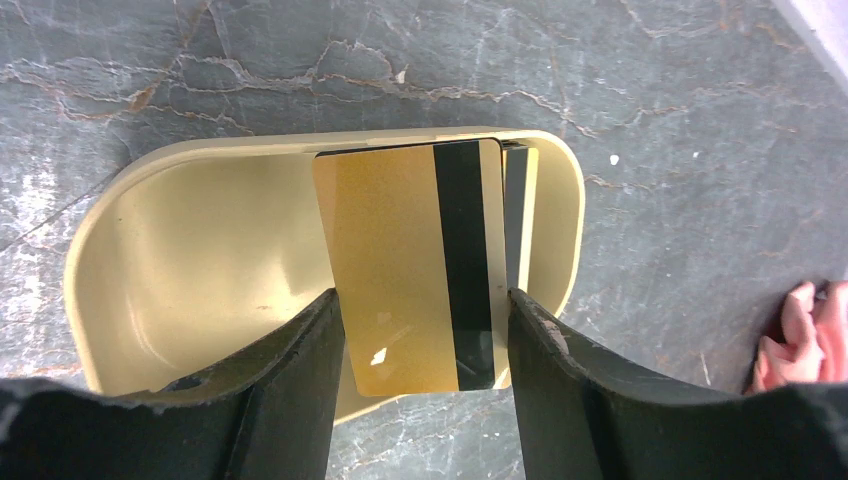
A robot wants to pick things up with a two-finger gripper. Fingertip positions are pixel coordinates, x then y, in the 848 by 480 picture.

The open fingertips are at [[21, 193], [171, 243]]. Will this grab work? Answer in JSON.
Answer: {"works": true}

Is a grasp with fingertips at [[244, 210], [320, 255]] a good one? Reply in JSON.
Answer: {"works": false, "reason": "misses"}

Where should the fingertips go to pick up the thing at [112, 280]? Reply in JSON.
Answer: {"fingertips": [[37, 195], [162, 238]]}

